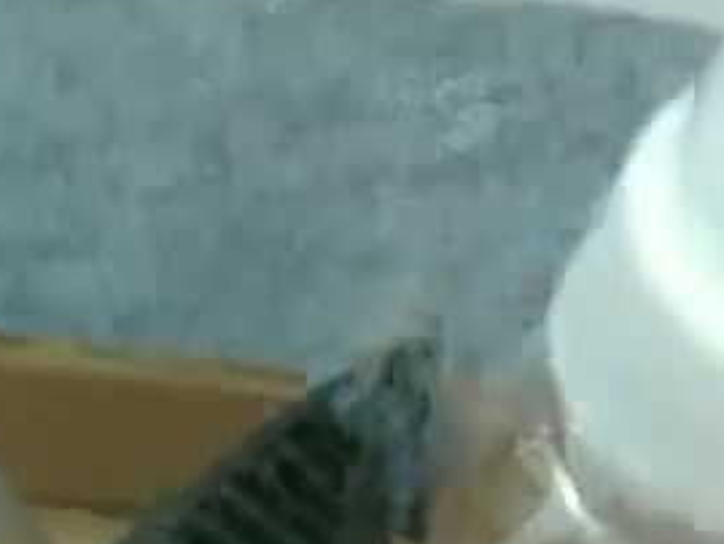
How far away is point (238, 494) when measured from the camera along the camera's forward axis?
0.10 meters

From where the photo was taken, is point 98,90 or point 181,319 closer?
point 181,319

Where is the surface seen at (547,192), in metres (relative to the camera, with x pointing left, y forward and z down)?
(-0.035, 0.229, -0.015)

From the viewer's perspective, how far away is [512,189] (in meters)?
0.23

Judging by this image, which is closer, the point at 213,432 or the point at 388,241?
the point at 213,432

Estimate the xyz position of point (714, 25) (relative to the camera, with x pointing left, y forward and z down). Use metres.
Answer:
(-0.074, 0.247, -0.052)

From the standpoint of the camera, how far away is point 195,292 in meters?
0.23

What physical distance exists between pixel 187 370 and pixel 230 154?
0.08 meters

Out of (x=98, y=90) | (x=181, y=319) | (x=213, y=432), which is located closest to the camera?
(x=213, y=432)

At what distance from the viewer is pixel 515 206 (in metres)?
0.23

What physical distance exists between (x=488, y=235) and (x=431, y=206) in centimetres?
1.3

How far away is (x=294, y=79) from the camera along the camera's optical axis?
0.26 meters

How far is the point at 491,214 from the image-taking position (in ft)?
0.75

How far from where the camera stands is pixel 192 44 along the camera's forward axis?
0.867 feet

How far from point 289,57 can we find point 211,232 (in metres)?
0.05

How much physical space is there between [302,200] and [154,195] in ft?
0.09

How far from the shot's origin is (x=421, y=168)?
237 millimetres

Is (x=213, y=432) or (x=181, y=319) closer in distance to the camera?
(x=213, y=432)

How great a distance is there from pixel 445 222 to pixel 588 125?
36 millimetres

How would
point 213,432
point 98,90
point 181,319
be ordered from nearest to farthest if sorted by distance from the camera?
point 213,432
point 181,319
point 98,90

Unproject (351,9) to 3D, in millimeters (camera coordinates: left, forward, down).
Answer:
(3, 264, -57)

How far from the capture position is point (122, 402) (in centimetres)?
17.8

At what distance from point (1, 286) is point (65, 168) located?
28mm
